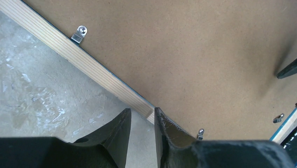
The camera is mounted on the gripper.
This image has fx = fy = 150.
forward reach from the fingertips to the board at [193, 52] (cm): 5.7
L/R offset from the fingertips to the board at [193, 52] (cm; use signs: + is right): 5.4
